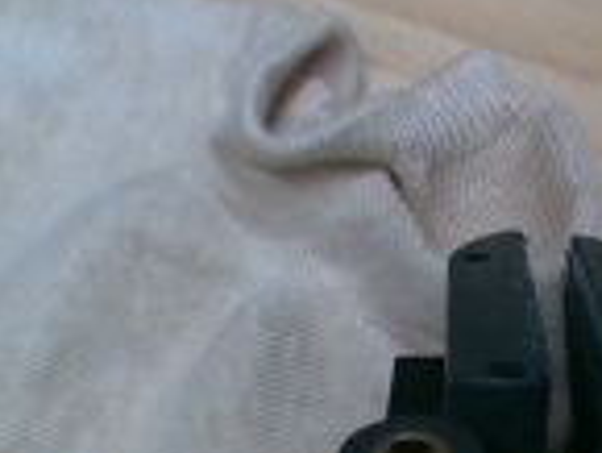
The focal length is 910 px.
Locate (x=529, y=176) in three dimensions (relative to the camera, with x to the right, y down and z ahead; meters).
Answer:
(0.029, -0.006, 0.113)

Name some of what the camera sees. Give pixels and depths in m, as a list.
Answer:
- fabric [6,238]: 0.124 m

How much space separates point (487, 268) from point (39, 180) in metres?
0.07

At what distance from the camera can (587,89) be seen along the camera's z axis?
5.55 inches

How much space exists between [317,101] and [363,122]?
0.02 meters

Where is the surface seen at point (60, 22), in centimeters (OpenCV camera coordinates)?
(-3.8, -3.3, 15.7)

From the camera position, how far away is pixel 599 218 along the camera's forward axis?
0.11m

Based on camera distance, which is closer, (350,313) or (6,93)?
(350,313)

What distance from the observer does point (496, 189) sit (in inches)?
4.48

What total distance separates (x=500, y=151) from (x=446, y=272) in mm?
23

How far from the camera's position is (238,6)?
0.512 feet

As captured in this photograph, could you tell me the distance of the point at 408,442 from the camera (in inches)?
2.78

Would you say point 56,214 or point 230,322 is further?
point 56,214

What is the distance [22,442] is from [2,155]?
48mm

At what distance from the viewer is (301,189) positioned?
11.5 centimetres

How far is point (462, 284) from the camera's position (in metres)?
0.09

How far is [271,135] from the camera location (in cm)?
11.8

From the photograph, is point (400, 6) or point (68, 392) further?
point (400, 6)
